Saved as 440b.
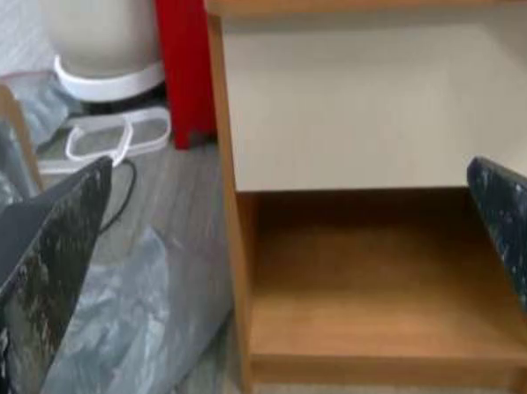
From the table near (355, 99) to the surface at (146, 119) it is thirty inches.
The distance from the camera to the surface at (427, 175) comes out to seventeen inches.
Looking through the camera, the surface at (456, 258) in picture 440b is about twenty-six inches away.
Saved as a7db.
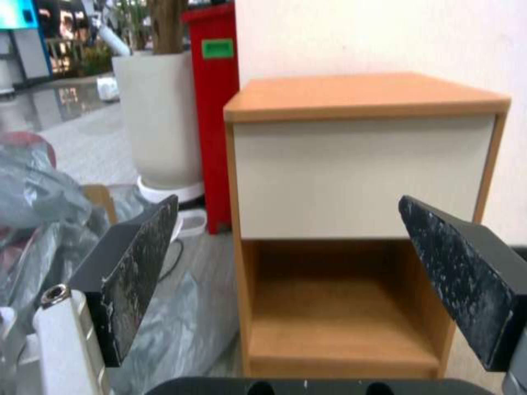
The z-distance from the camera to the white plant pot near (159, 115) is thirty-seven inches.
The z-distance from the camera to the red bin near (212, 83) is thirty-three inches.
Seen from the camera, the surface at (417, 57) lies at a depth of twenty-six inches.
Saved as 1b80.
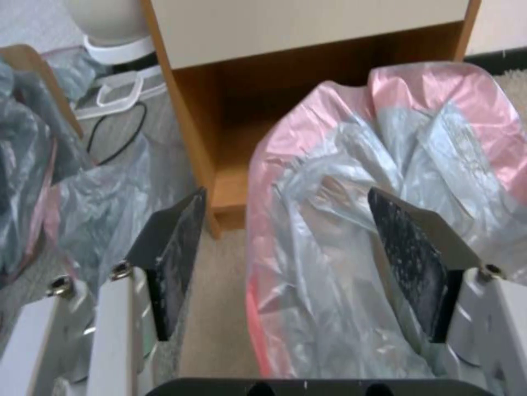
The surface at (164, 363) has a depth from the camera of seventeen inches.
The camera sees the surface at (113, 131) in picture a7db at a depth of ninety inches.
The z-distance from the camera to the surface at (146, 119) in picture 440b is forty-two inches.
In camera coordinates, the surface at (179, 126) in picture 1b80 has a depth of sixteen inches.
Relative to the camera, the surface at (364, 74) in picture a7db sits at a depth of twenty-seven inches.
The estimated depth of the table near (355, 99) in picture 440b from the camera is sixteen inches.
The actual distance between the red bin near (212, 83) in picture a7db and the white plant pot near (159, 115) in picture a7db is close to nine inches.
